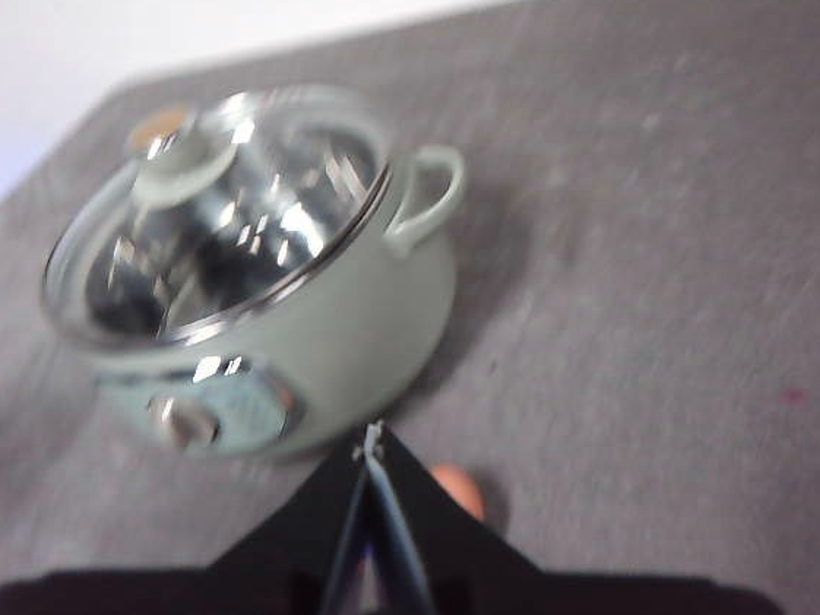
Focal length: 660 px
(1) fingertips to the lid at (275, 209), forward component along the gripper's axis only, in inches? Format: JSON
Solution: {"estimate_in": 15.2}
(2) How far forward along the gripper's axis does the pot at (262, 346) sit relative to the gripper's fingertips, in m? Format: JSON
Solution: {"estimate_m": 0.191}
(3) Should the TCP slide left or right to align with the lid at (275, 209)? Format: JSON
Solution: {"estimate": "left"}
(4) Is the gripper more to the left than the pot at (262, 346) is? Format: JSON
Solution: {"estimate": false}
